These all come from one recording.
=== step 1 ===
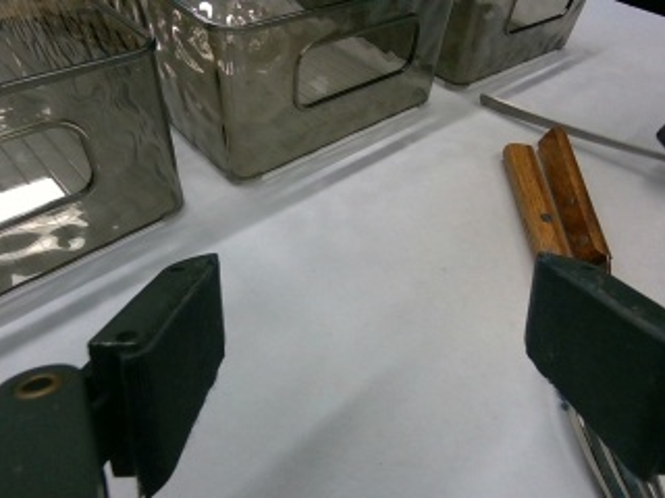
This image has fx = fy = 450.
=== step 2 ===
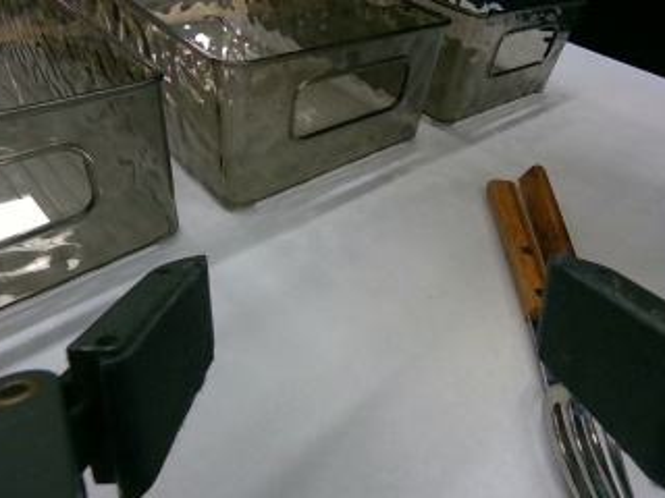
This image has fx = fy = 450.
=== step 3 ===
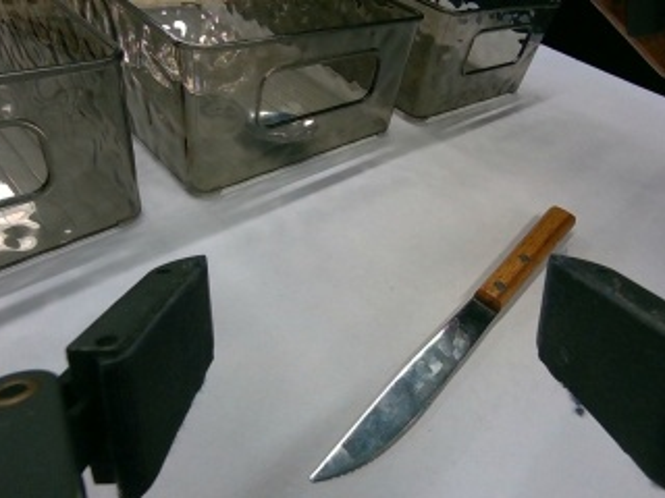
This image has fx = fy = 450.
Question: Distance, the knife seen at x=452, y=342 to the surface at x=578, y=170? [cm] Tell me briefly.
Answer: About 20.5 centimeters, straight-line.

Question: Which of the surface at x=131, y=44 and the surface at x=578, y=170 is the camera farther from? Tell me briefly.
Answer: That would be the surface at x=578, y=170.

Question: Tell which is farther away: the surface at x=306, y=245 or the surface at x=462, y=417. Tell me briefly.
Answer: the surface at x=306, y=245

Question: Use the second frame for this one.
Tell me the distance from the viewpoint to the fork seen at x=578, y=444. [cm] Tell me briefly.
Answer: The camera is 15.4 centimeters from the fork seen at x=578, y=444.

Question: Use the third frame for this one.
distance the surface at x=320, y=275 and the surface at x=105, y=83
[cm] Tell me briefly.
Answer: Around 11.3 centimeters.

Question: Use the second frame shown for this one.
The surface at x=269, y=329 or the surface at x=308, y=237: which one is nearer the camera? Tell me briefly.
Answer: The surface at x=269, y=329 is in front.

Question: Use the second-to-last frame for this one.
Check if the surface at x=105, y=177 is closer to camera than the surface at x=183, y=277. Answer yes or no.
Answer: No.

